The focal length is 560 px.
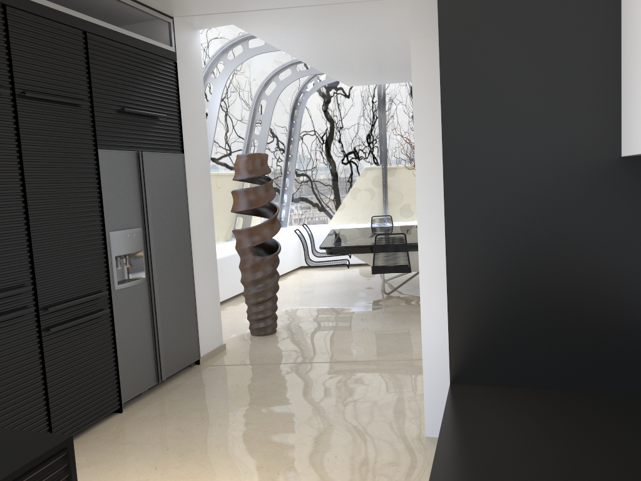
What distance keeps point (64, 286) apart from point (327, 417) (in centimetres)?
183

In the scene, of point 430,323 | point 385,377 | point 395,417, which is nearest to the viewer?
point 430,323

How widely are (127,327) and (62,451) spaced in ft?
8.27

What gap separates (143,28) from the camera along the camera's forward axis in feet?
15.1

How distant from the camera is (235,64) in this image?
6.53 metres

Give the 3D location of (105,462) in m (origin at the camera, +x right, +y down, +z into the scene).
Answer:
(-1.21, 1.25, 3.13)

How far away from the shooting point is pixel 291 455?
3.10m

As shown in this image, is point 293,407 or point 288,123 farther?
point 288,123

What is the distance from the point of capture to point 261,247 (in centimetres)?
584

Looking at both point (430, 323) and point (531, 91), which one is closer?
point (531, 91)

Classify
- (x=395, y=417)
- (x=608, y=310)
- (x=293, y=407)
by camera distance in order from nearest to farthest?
(x=608, y=310), (x=395, y=417), (x=293, y=407)

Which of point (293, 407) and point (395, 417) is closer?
point (395, 417)

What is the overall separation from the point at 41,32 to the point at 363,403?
305 cm

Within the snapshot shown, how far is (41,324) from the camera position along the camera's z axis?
3205mm

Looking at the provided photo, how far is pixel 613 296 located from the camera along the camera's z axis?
1.55 metres

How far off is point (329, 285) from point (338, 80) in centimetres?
292

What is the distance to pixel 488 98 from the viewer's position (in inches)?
62.6

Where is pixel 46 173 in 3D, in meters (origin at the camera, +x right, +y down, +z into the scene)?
(-1.61, -0.40, 3.26)

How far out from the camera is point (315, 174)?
10.00m

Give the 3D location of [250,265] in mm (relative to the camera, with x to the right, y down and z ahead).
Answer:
(-685, 243, 5448)

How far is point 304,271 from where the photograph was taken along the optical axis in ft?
31.5

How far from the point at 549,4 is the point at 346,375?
130 inches

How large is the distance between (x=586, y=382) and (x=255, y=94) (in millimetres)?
7143
